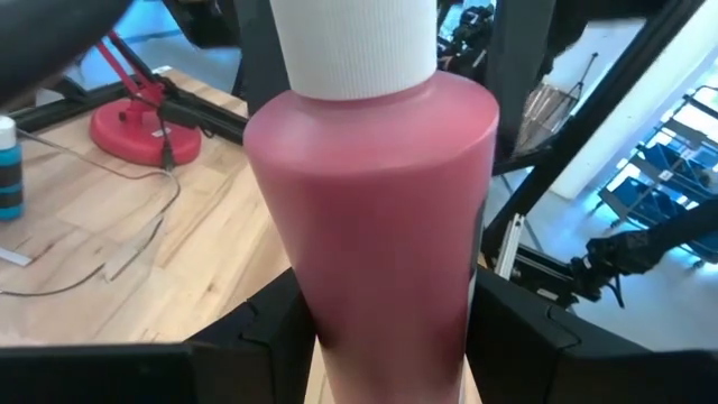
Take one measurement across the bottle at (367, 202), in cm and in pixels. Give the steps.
Actual span: about 4.0 cm
Edges: (266, 202), (481, 202)
Span in pixels = 481 - 266 = 215 px
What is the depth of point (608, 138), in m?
3.888
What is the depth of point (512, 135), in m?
0.079
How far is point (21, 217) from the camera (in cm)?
36.9
